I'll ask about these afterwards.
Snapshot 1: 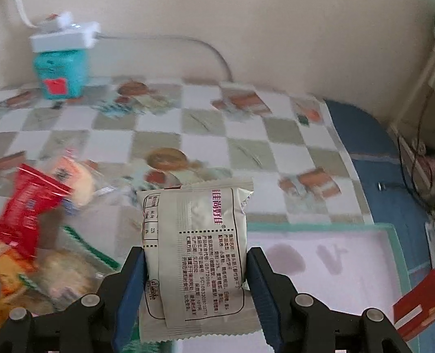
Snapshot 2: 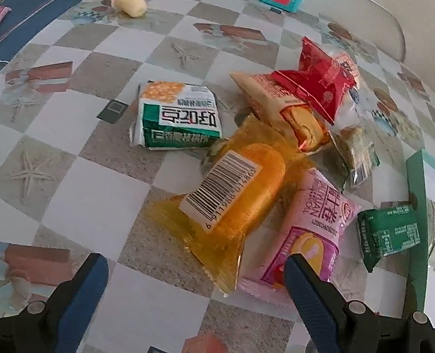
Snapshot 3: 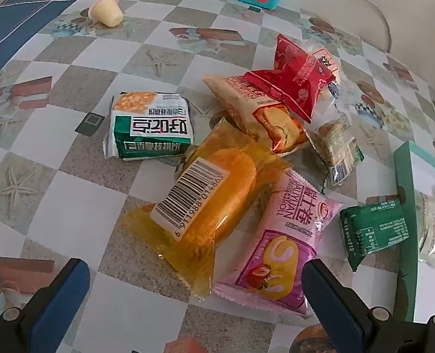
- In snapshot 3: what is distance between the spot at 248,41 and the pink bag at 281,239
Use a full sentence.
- The distance of the spot at 248,41 from the pink bag at 281,239 is about 26 centimetres.
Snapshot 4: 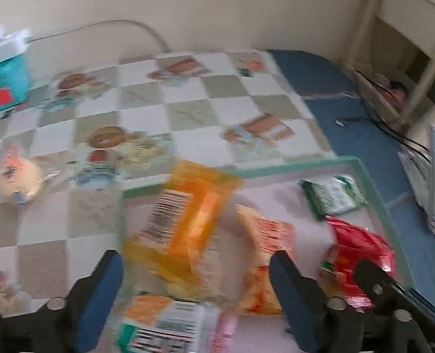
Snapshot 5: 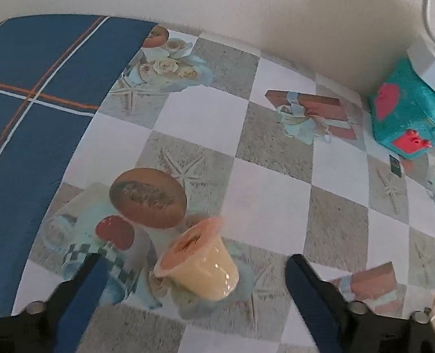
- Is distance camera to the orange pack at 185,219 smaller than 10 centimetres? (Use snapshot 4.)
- nope
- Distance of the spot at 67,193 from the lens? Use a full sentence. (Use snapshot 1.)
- The z-distance from the camera to the spot at 67,193 is 22 centimetres.
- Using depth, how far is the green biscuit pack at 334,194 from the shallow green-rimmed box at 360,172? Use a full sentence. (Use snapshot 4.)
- The shallow green-rimmed box at 360,172 lies at a distance from the green biscuit pack at 334,194 of about 7 centimetres.
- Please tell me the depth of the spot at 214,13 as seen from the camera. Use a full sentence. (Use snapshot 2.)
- The estimated depth of the spot at 214,13 from the camera is 31 centimetres.
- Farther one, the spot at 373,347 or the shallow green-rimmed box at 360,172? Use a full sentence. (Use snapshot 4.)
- Between the spot at 373,347 and the shallow green-rimmed box at 360,172, the more distant from the lens is the shallow green-rimmed box at 360,172.
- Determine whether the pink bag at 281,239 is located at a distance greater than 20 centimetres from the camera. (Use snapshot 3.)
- nope
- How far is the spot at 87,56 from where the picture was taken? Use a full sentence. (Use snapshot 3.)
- The camera sees the spot at 87,56 at a depth of 24 centimetres.
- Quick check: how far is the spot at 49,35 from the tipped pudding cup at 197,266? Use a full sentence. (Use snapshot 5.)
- Measured in 3D, the distance from the spot at 49,35 to the tipped pudding cup at 197,266 is 30 centimetres.
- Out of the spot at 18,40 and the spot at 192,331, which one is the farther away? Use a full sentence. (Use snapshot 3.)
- Between the spot at 18,40 and the spot at 192,331, the greater distance from the camera belongs to the spot at 18,40.
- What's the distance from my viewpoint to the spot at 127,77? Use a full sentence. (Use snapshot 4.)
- The distance from the camera to the spot at 127,77 comes out to 38 centimetres.
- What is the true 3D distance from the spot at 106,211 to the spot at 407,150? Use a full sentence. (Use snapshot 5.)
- As the crow flies, the spot at 106,211 to the spot at 407,150 is 30 centimetres.
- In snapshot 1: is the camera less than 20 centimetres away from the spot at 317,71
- nope
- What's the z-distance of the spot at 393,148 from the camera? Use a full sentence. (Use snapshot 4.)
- The range from the camera to the spot at 393,148 is 37 centimetres.
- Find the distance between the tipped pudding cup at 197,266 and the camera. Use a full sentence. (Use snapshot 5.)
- Along the camera's viewing axis, the tipped pudding cup at 197,266 is 12 centimetres out.
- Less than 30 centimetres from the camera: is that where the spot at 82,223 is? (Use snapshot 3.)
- yep
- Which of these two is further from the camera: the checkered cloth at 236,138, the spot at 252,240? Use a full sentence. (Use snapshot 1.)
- Of the checkered cloth at 236,138 and the spot at 252,240, the one sitting further away is the checkered cloth at 236,138.
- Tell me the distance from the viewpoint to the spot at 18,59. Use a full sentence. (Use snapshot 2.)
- Along the camera's viewing axis, the spot at 18,59 is 21 centimetres out.
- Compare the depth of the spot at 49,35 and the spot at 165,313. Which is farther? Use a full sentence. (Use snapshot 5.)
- Of the two, the spot at 49,35 and the spot at 165,313, the farther is the spot at 49,35.
